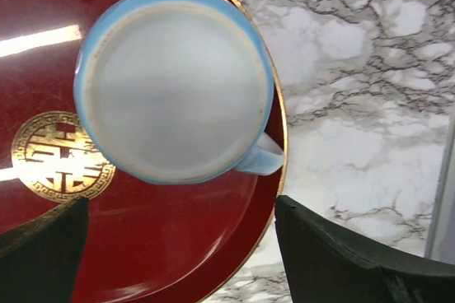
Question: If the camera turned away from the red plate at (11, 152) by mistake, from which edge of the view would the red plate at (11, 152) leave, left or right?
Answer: Left

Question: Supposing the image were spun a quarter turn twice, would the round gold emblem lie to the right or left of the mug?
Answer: Right

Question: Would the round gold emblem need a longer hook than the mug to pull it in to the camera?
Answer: Yes

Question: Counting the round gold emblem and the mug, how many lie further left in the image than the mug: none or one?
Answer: One

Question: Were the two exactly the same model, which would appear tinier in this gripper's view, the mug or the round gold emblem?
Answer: The round gold emblem

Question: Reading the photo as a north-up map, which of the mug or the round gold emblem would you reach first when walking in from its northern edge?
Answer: The mug

